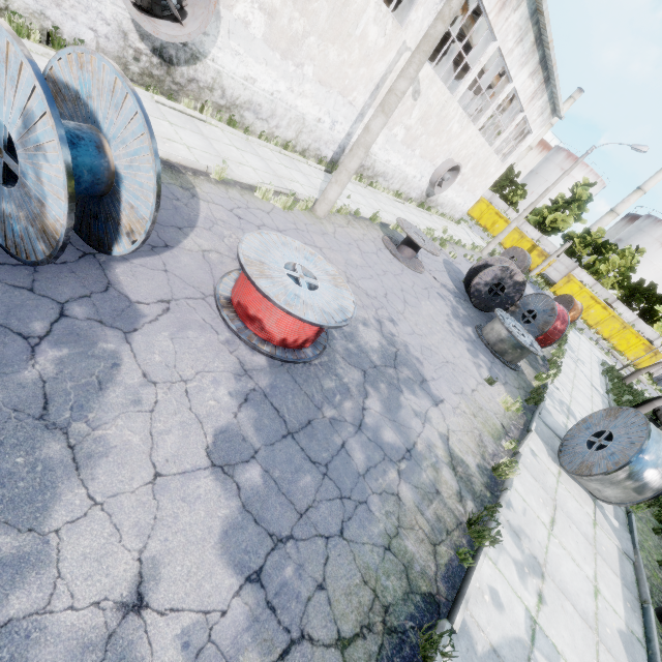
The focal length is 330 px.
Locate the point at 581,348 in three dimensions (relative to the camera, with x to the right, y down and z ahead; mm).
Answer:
(17453, 1188, 23031)

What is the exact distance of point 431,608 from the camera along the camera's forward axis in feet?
12.0

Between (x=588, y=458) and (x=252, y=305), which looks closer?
(x=252, y=305)

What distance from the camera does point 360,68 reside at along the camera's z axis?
1220cm

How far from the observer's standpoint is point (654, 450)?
674 centimetres

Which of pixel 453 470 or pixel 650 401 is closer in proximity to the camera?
pixel 453 470

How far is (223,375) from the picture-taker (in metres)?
4.14

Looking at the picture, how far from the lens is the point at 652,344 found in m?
33.6

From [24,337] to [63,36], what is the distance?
8.38 meters

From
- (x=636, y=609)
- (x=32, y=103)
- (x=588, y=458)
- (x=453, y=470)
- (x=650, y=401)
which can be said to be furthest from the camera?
(x=650, y=401)

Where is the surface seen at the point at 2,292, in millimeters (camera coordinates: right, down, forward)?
(-3261, -385, 3287)

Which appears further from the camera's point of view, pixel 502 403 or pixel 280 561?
pixel 502 403

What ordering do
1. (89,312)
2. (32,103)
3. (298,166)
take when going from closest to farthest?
1. (32,103)
2. (89,312)
3. (298,166)

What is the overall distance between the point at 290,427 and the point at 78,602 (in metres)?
2.38

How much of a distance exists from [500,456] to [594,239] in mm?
51412

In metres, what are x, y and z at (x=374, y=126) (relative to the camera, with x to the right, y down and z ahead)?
(1.15, -5.32, 8.62)

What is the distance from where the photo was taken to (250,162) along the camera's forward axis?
9.76 m

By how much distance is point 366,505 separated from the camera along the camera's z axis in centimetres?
409

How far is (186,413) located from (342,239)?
7576mm

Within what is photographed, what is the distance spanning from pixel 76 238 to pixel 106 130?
4.86 feet

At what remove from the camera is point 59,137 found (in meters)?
2.60

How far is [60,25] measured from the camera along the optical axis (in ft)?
23.6

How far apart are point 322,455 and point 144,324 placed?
2714 millimetres
